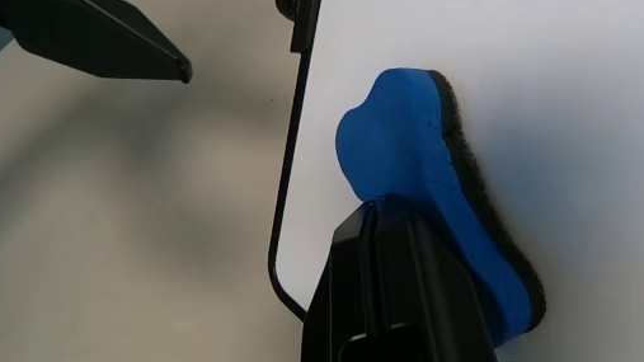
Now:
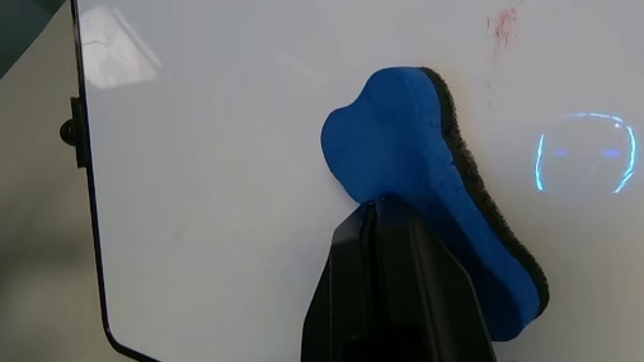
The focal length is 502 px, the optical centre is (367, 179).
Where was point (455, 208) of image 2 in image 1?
moved
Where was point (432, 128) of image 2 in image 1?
moved
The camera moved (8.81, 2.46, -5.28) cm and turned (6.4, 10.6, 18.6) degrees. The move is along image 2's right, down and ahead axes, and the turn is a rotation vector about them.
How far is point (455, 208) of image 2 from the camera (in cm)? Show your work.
Same point in image 1: it moved, so can't triangulate
Depth by eye ~ 11.6 cm
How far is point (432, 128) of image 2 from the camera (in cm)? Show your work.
Same point in image 1: it moved, so can't triangulate
Depth by eye ~ 11.8 cm
